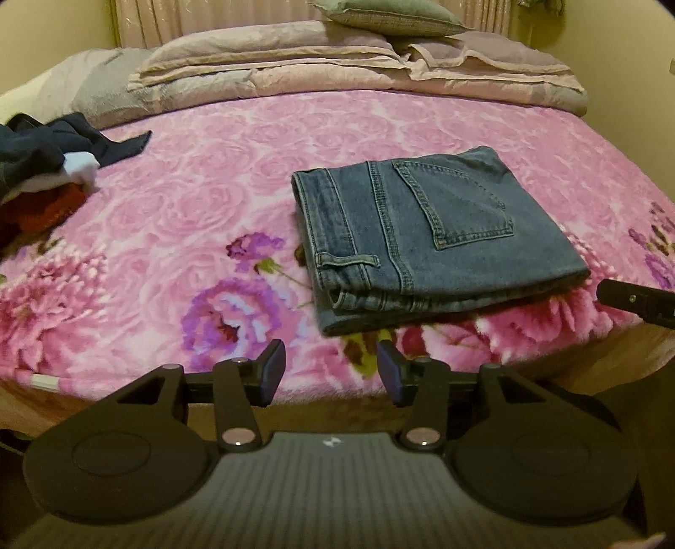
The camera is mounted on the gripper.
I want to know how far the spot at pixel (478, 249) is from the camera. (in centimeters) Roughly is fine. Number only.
28

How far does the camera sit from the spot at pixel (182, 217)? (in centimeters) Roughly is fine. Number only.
36

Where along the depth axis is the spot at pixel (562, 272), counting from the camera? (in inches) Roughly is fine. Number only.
10

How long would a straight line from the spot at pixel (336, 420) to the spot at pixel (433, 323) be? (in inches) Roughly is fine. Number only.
5

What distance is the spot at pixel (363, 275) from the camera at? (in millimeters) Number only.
240

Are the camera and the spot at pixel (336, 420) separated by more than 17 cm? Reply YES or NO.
YES

